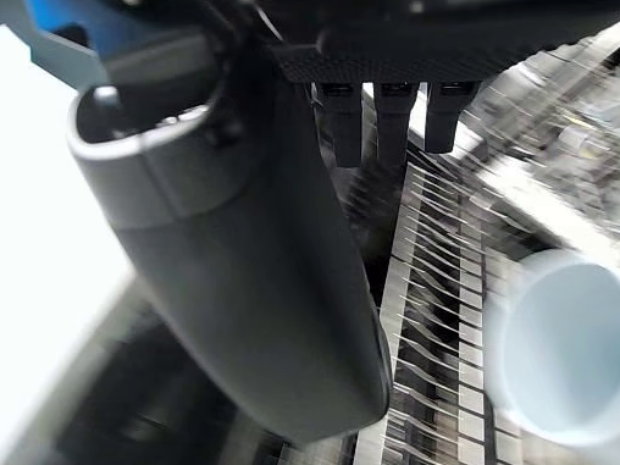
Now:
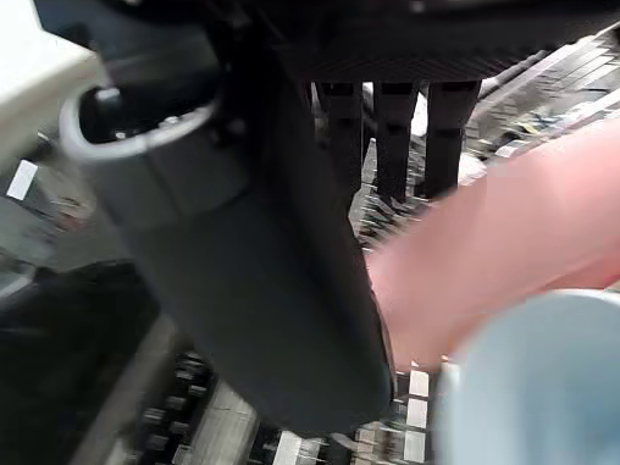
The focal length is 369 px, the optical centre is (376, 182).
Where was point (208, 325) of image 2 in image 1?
on the gripper
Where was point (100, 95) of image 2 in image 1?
on the gripper
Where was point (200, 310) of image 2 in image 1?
on the gripper
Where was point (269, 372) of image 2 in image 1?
on the gripper
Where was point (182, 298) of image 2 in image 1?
on the gripper
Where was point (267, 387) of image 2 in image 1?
on the gripper
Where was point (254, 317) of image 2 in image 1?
on the gripper
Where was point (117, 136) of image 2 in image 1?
on the gripper
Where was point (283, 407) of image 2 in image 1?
on the gripper
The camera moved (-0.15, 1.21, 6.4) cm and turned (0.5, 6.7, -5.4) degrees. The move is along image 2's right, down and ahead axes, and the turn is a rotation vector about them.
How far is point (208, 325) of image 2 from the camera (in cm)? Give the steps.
Same point in image 1: it moves with the camera, so can't triangulate
Depth by eye ≈ 6.4 cm
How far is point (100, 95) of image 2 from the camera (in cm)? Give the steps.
Same point in image 1: it moves with the camera, so can't triangulate
Depth by eye ≈ 5.4 cm
